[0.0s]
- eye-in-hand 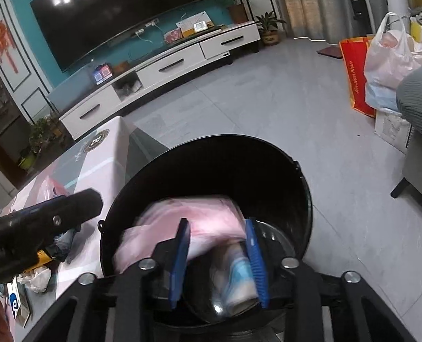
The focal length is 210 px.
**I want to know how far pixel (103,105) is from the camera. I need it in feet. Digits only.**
5.4

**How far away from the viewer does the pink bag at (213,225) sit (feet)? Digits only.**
0.6

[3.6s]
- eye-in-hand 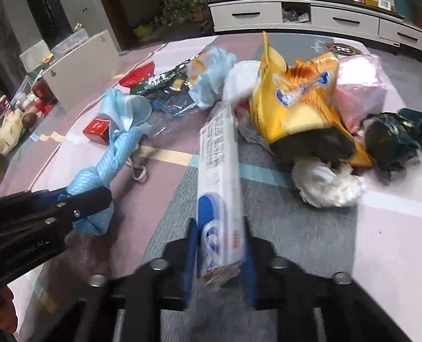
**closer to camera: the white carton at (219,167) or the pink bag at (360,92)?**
white carton

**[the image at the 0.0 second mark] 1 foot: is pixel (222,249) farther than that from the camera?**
No

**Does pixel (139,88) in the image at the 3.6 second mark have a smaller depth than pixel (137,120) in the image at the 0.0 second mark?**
Yes

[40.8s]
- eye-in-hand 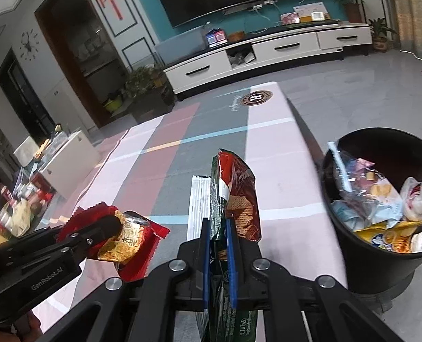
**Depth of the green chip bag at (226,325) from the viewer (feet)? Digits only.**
0.3

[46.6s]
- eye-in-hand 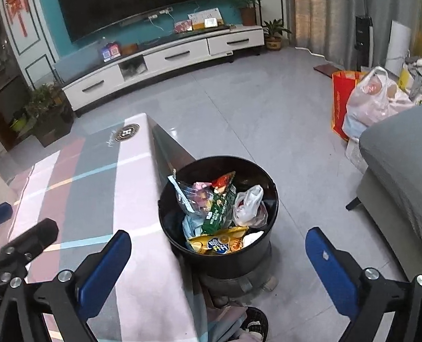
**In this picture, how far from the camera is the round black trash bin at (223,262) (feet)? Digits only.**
1.1

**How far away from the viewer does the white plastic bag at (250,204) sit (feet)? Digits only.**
1.2

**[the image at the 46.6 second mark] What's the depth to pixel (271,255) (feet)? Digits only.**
1.6

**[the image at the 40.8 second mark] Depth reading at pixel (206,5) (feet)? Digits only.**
5.0

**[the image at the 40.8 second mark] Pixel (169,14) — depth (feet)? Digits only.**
5.3

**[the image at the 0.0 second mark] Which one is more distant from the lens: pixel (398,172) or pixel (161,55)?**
pixel (161,55)

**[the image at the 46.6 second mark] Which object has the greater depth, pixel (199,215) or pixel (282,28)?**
pixel (282,28)

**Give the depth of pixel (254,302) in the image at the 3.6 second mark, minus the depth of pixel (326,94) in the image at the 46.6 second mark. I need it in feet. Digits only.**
-4.1

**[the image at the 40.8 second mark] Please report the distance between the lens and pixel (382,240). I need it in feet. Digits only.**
0.7

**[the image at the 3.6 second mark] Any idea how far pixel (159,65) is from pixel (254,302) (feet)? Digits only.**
1.5

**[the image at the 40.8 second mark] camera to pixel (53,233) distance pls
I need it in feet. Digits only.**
0.5

